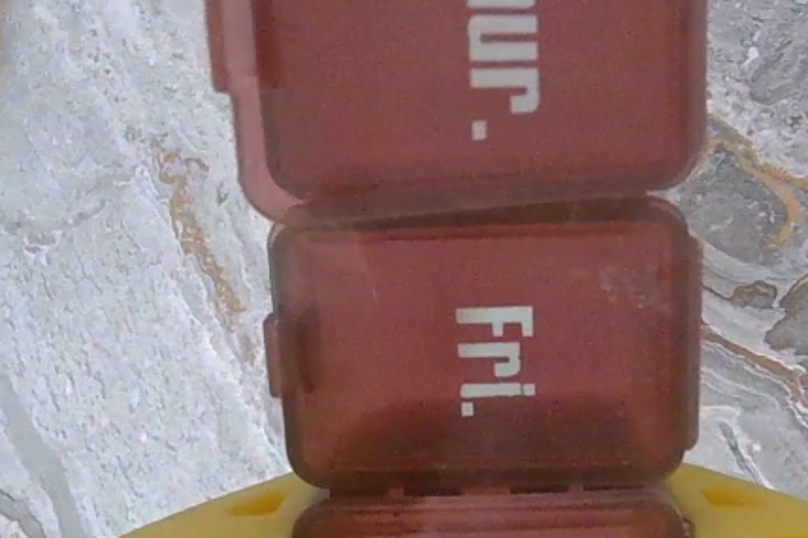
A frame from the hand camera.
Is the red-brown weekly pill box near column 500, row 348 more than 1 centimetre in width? yes
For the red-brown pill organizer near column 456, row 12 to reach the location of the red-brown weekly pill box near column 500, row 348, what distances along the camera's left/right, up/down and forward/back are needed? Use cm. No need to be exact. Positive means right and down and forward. (+0, +3, +1)
